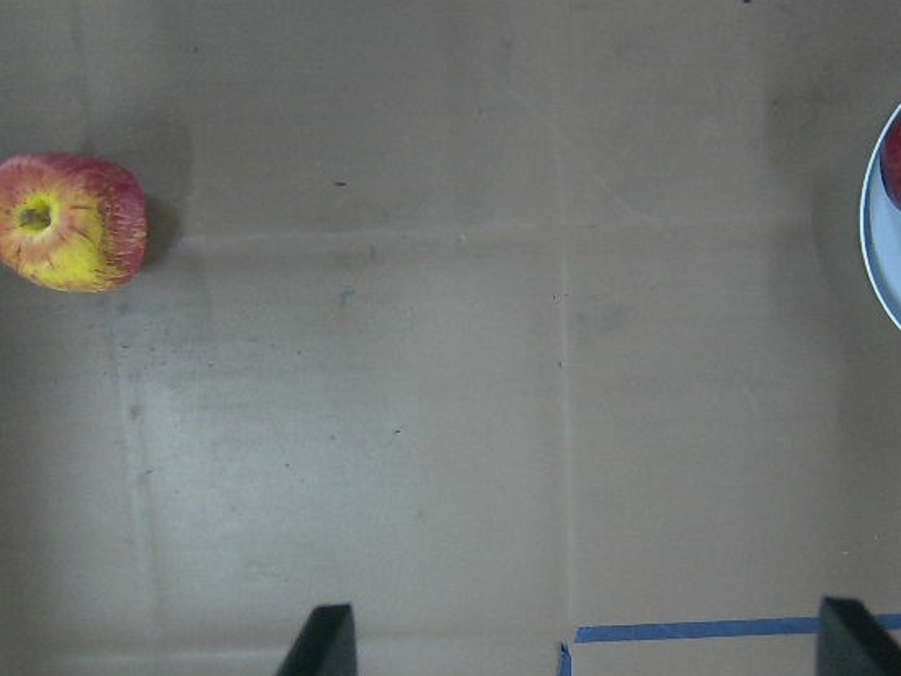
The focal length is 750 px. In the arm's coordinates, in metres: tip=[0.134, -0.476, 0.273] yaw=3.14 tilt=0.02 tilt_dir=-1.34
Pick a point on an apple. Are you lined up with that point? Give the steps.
Apple: pixel (71, 221)
Where the gripper would land: (550, 411)
Offset right in the picture ≈ -0.224 m
Offset up in the picture ≈ 0.105 m
Picture right, in the arm's axes = (cos(yaw), sin(yaw)) = (cos(3.14), sin(3.14)) = (-1.000, 0.002)
Picture up, in the arm's axes = (-sin(yaw), cos(yaw)) = (-0.002, -1.000)
Move = offset right × picture right + offset up × picture up = -0.224 × (-1.000, 0.002) + 0.105 × (-0.002, -1.000) = (0.224, -0.105) m
New position = tip + move = (0.134, -0.476) + (0.224, -0.105) = (0.358, -0.581) m
Length of the move = √(0.224² + (-0.105)²) = 0.247 m
Lined up (within 0.02 m)? 0.247 ≥ 0.02, so no
